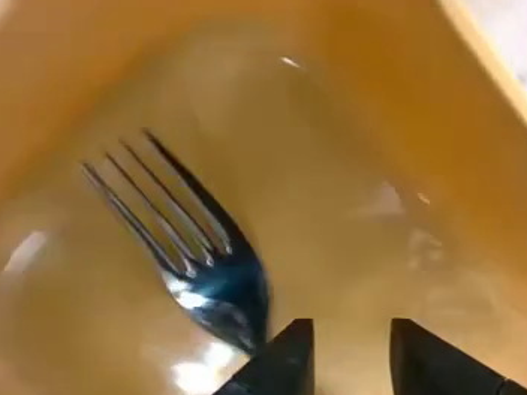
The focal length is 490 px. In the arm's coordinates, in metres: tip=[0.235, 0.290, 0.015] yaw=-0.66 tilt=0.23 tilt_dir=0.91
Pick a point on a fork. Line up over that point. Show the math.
Fork: at (190, 268)
Where the gripper would land: (351, 318)
Gap right in the picture ≈ -0.042 m
Gap up in the picture ≈ 0.014 m
Picture right, in the arm's axes = (cos(yaw), sin(yaw)) = (cos(-0.66), sin(-0.66)) = (0.790, -0.613)
Picture up, in the arm's axes = (-sin(yaw), cos(yaw)) = (0.613, 0.790)
Move = gap right × picture right + gap up × picture up = -0.042 × (0.790, -0.613) + 0.014 × (0.613, 0.790) = (-0.025, 0.037) m
New position = tip + move = (0.235, 0.290) + (-0.025, 0.037) = (0.210, 0.327) m
Distance to move = √((-0.025)² + 0.037²) = 0.045 m
Lined up before the move (within 0.02 m)? 0.045 ≥ 0.02, so no
